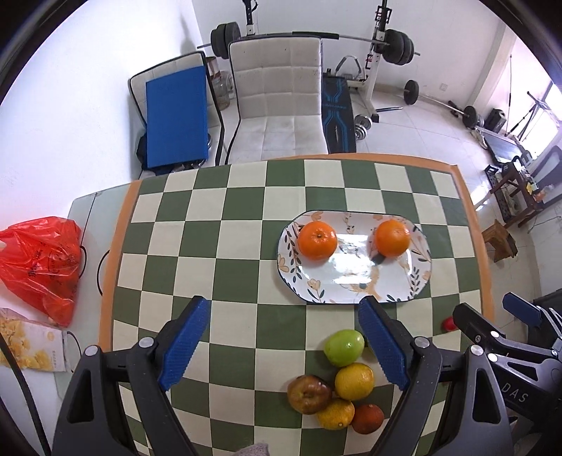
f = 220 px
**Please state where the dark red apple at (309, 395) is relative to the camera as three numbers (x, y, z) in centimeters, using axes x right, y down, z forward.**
(3.7, 21.6, 23.8)

